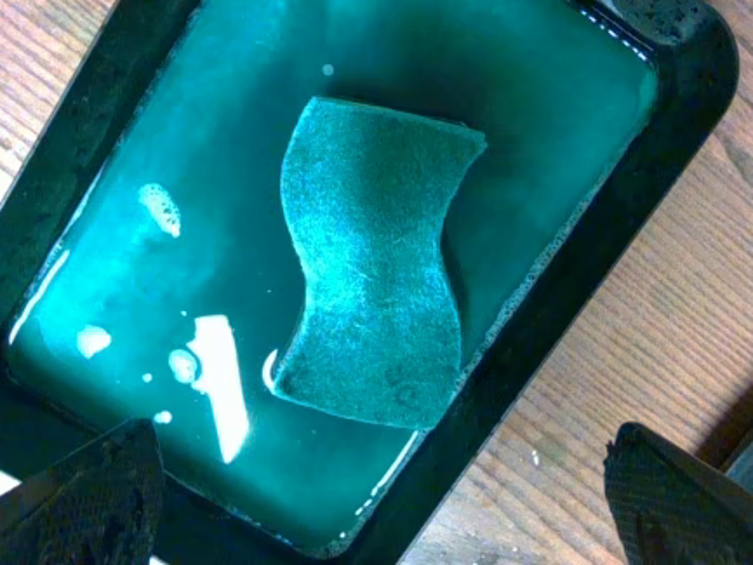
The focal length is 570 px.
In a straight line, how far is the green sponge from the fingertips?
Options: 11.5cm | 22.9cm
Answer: 11.5cm
